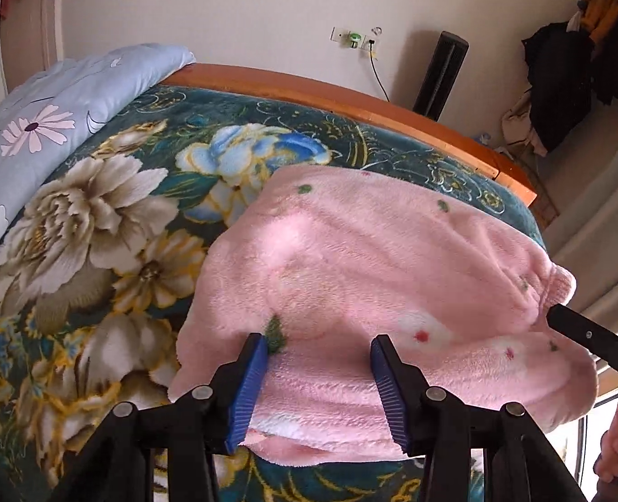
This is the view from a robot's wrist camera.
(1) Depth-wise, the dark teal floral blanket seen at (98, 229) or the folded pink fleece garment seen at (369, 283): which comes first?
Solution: The folded pink fleece garment.
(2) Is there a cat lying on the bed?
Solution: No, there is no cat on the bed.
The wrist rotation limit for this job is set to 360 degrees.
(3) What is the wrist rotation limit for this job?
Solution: The wrist rotation limit is 360 degrees.
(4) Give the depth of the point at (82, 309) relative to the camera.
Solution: 172 mm.
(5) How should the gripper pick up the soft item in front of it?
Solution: Pinch a fold of the fabric gently and lift slowly so it doesn't slip or snag.
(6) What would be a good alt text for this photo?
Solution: A gripper reaches over soft fabric lying on a flowered bed cover in a bedroom.
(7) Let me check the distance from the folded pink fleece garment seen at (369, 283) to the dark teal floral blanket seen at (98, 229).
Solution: 264 mm.
